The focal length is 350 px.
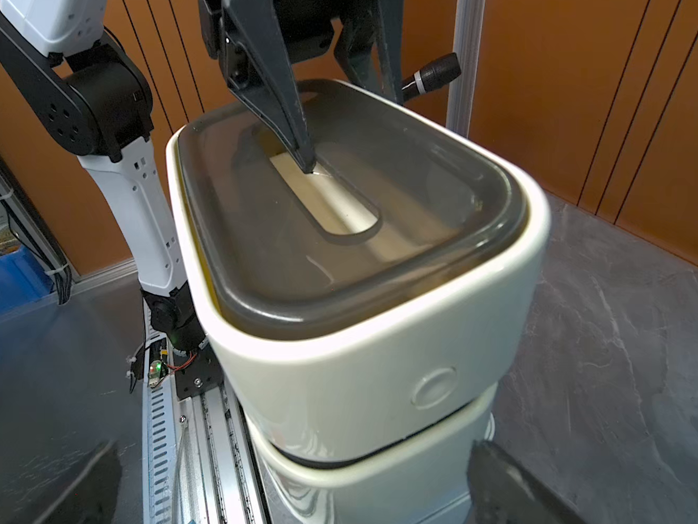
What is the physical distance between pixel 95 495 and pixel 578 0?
2.845 feet

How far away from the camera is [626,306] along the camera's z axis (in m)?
0.585

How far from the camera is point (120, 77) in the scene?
30.9 centimetres

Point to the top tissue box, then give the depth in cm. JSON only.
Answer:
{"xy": [346, 388], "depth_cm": 9.4}

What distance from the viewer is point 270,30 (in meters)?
0.157

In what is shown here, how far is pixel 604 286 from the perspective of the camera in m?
0.614

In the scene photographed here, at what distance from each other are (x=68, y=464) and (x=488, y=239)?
23.35 inches

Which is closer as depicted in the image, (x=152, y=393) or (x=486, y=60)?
(x=152, y=393)

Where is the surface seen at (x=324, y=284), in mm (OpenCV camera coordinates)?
(-8, 6, 98)

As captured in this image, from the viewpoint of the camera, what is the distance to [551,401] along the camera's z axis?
0.483 m

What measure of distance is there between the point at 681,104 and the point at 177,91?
0.823 meters

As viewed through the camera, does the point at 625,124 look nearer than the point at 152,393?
No

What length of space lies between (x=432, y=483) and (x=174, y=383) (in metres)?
0.466

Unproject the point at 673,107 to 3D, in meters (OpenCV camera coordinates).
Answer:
(0.476, -0.216, 0.611)

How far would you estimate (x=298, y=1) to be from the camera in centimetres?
17.7

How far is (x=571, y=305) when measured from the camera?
1.941 feet

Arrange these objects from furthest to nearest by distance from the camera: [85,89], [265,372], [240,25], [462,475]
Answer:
[85,89], [462,475], [240,25], [265,372]

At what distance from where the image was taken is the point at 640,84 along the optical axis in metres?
0.635
